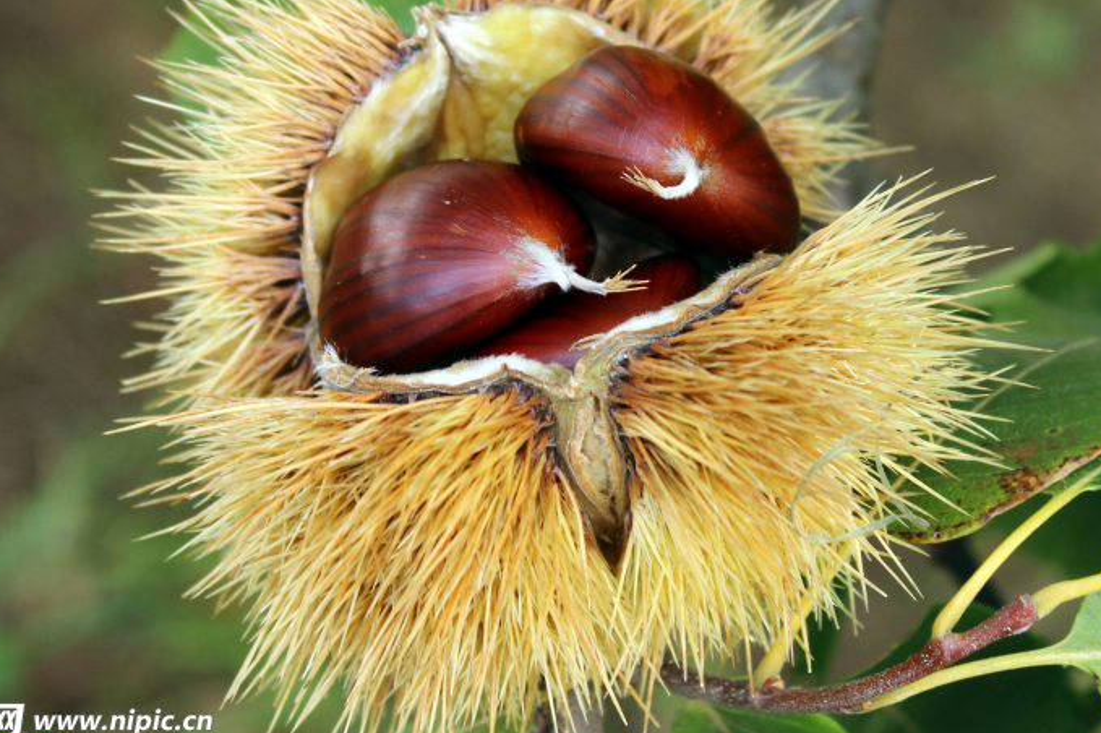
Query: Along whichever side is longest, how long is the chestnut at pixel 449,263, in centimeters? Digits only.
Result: 2.7
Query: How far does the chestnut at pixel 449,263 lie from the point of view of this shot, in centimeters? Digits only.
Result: 11.6
